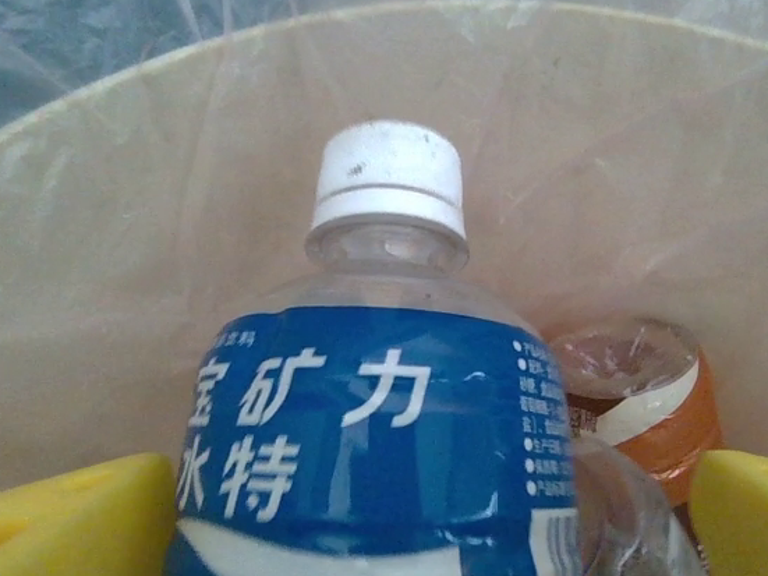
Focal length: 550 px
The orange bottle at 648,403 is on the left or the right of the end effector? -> The answer is right.
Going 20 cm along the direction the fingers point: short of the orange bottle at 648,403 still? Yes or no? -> no
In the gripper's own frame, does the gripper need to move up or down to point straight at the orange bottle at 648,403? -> It's down in the gripper's frame.
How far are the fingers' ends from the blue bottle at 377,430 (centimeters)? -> About 2.6 cm from the blue bottle at 377,430.
